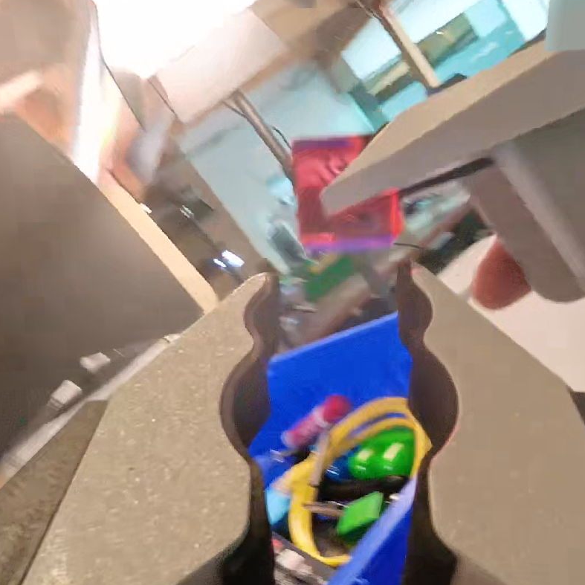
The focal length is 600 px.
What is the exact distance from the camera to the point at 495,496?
73 mm

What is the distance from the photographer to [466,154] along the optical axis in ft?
0.395

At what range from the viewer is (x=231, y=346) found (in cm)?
10.5

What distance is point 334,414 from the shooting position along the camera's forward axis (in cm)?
44.3

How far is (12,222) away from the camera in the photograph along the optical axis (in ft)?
2.336
